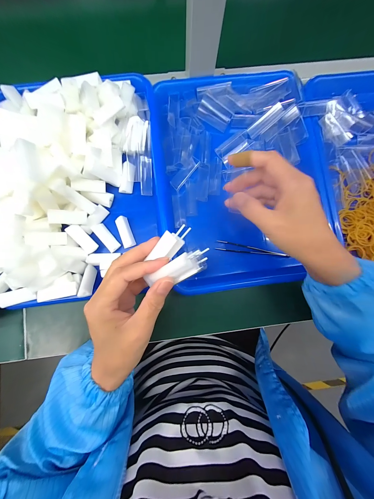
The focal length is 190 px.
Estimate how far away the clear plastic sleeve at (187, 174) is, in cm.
29.7
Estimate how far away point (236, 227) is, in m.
0.277
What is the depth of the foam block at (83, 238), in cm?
27.4
